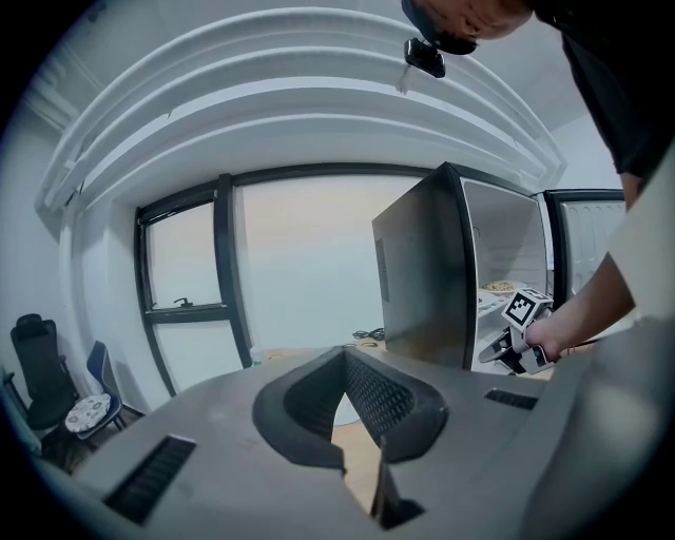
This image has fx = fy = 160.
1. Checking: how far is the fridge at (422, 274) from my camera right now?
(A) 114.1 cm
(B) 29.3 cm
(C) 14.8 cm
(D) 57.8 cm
(B)
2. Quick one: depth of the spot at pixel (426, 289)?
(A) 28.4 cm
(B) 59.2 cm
(A)
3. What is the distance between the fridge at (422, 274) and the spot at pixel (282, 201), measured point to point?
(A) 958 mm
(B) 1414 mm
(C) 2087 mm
(A)
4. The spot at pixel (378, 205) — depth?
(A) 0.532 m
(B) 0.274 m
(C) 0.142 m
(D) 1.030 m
(D)
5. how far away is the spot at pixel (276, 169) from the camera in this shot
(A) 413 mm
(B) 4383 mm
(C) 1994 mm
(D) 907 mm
(D)
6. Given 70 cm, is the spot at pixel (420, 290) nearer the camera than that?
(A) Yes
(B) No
(A)
